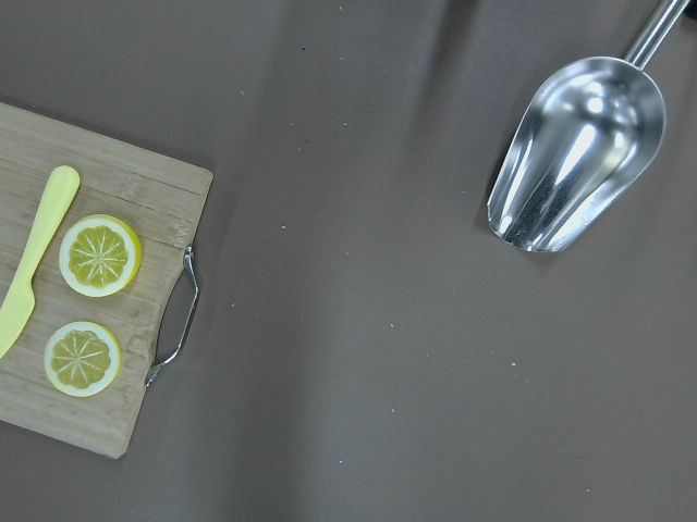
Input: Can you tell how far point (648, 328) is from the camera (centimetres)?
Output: 40.5 cm
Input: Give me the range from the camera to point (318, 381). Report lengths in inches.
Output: 16.0 in
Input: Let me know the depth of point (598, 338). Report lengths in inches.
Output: 16.0 in
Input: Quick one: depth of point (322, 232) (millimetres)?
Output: 405 mm
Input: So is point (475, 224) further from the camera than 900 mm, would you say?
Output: no
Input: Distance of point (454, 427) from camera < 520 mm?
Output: yes
